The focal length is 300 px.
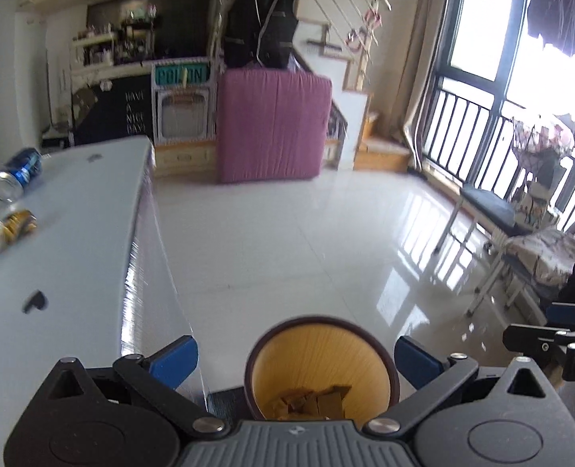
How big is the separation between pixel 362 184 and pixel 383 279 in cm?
106.2

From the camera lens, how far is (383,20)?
2.096 meters

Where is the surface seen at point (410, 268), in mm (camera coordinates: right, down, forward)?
(651, 178, 1484)

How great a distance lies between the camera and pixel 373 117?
8.241 feet

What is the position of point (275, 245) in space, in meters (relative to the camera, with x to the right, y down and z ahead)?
(-0.059, 0.059, 1.497)

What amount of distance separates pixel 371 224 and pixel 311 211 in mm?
379

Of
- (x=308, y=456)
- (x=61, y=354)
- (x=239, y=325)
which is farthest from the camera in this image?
(x=239, y=325)

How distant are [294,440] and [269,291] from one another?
1.206 m

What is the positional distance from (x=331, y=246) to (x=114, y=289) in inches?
54.76

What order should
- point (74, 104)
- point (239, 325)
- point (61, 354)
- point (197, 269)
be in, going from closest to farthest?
1. point (61, 354)
2. point (239, 325)
3. point (197, 269)
4. point (74, 104)

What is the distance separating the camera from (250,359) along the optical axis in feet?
1.389

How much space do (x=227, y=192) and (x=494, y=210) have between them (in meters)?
1.581

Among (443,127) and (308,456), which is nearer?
(308,456)

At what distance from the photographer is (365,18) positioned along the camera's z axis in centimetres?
169.2

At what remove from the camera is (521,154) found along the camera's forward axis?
115.6 cm

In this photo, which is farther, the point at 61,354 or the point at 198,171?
the point at 198,171

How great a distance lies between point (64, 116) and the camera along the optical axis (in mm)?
1700

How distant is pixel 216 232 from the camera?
1.529 meters

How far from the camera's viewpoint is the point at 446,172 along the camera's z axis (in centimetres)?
240.7

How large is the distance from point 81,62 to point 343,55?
180.8 cm

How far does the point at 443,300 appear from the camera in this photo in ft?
4.293

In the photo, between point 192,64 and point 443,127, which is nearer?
point 192,64

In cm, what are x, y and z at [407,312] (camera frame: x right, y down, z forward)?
(53.7, 34.6, 122.3)
